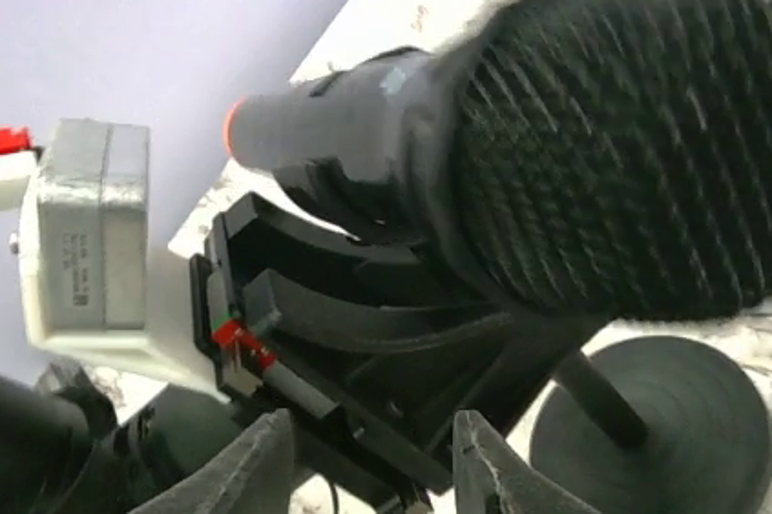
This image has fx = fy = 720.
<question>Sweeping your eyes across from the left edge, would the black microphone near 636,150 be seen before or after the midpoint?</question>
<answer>after</answer>
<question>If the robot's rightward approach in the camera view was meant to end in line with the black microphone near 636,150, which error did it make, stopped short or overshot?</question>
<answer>stopped short</answer>
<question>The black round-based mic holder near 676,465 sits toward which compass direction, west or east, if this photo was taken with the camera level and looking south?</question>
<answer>west</answer>
